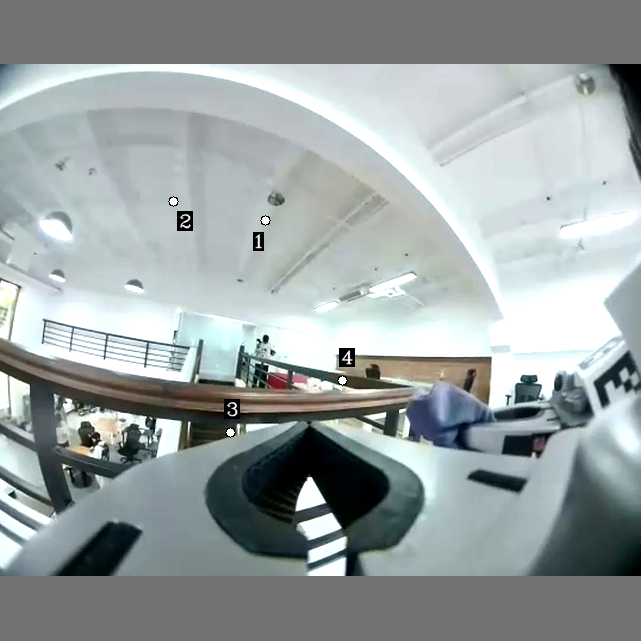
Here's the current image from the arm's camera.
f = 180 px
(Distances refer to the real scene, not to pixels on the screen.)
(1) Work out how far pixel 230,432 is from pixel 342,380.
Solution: 4.40m
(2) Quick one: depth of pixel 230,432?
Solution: 3.86m
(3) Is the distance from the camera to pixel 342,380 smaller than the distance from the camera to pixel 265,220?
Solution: yep
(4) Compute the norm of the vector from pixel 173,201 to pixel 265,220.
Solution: 1.90m
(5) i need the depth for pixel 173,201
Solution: 2.51m
